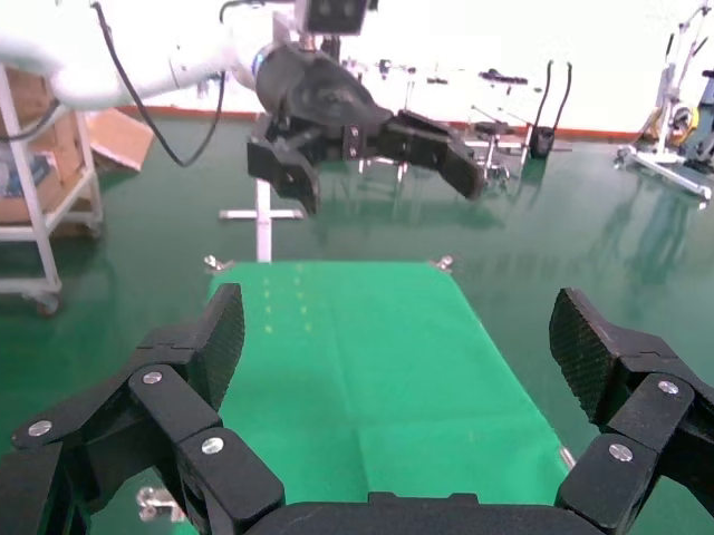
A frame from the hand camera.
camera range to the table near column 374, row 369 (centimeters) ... 102.0
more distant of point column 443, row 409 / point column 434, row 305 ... point column 434, row 305
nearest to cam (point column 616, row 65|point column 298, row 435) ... point column 298, row 435
